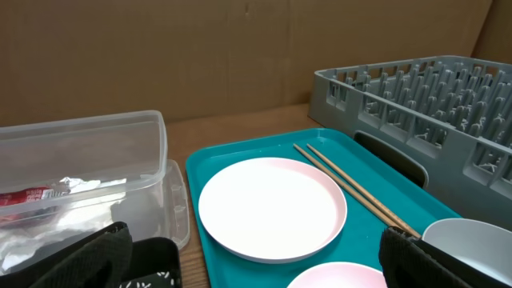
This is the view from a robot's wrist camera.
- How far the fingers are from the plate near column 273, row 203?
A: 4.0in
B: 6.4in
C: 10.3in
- C
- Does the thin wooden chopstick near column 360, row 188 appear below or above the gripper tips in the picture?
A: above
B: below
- A
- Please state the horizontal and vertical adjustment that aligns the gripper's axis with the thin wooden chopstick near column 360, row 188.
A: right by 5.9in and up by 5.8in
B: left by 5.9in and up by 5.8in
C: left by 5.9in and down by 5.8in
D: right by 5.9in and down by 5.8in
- D
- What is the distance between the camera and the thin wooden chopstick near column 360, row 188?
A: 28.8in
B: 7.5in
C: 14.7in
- C
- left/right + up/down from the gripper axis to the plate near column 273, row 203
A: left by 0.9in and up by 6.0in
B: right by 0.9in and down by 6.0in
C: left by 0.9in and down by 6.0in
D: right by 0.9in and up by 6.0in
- B
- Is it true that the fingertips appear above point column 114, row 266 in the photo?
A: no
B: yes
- B
